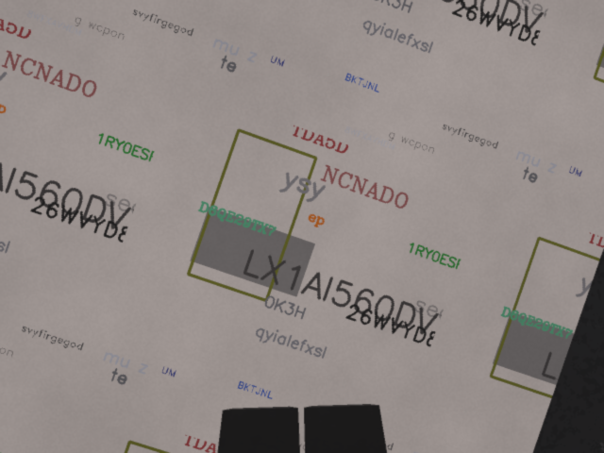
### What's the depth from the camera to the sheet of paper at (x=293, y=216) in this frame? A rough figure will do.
Close to 17 cm.

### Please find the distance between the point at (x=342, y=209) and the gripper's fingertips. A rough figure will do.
Approximately 8 cm.

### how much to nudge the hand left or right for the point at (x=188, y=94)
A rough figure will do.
My estimate is 3 cm left.

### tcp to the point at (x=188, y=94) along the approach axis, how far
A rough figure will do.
Approximately 10 cm.

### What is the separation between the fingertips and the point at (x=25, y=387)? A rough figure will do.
The point at (x=25, y=387) is 10 cm away.

